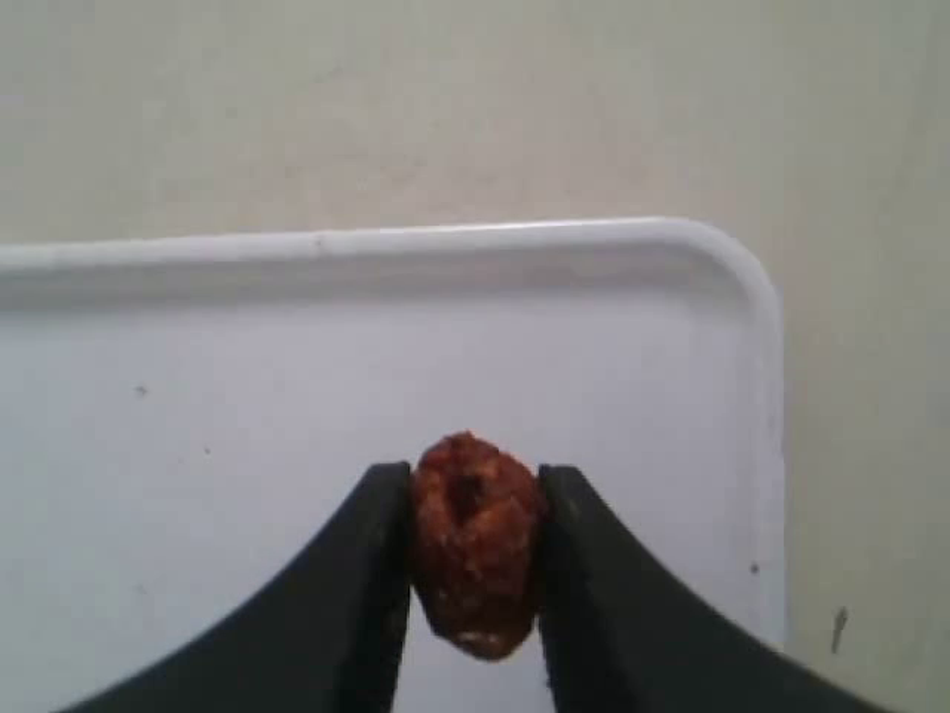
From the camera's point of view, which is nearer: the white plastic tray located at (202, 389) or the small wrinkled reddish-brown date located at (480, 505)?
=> The small wrinkled reddish-brown date
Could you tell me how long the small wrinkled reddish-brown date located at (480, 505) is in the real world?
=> 30 millimetres
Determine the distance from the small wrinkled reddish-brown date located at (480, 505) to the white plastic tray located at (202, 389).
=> 130 millimetres
